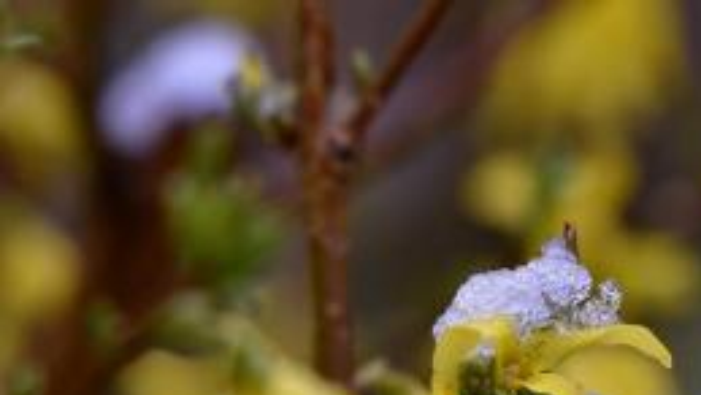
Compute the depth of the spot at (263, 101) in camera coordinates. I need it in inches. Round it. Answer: Roughly 16 inches.
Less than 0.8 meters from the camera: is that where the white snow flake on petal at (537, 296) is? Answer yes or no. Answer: Yes.
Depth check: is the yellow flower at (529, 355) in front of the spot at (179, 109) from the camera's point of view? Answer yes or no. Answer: Yes.
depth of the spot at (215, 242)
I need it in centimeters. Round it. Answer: Roughly 45 centimeters.
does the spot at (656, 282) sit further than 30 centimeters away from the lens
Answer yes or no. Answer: Yes.
